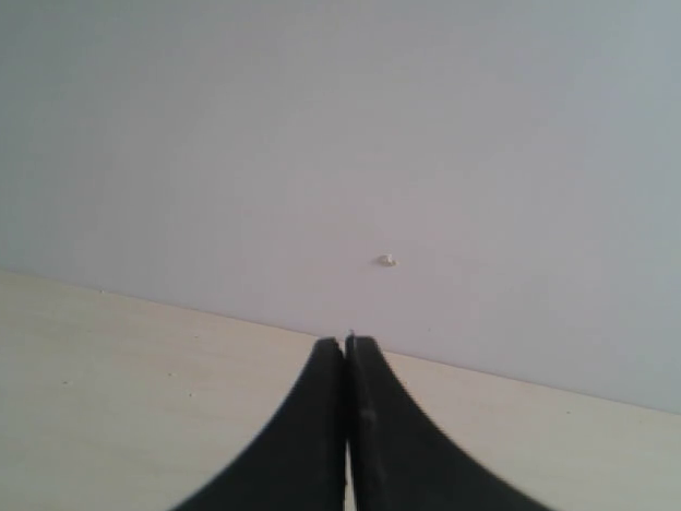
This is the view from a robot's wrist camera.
Input: If I'm looking through this camera, how far away is the spot at <303, 99>?
Output: about 57.6 centimeters
Input: Looking at this photo, what's the depth of the spot at <97, 307>?
Output: about 62.7 centimeters
Input: Estimate the distance that separates the spot at <463, 434> and the spot at <151, 307>.
Output: about 39.0 centimeters
Input: Which of these is closer to the viewer: the spot at <463, 434> or the spot at <151, 307>?
Output: the spot at <463, 434>
Input: For this image, determine the depth of the spot at <204, 234>.
Output: about 63.8 centimeters
